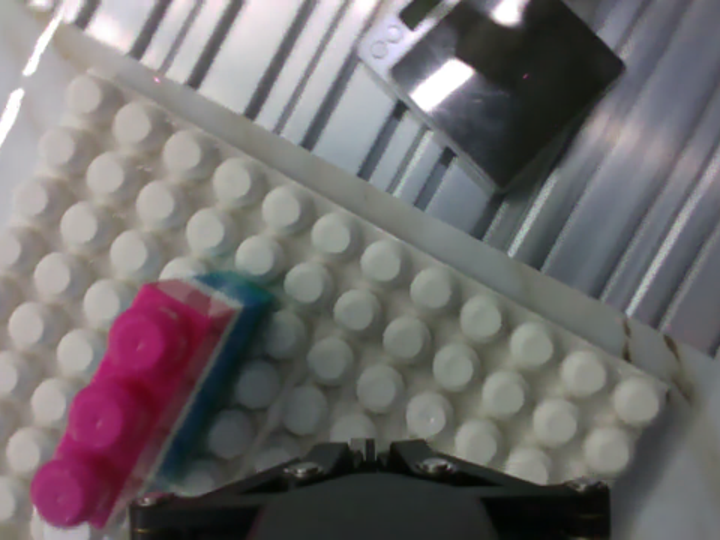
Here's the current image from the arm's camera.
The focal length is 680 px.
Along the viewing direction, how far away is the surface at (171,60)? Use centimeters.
about 41 centimeters
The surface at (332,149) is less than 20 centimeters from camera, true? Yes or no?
no
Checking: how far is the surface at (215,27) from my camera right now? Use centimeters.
about 40 centimeters
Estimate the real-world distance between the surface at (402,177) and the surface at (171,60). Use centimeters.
about 15 centimeters
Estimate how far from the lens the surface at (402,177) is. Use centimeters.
about 40 centimeters
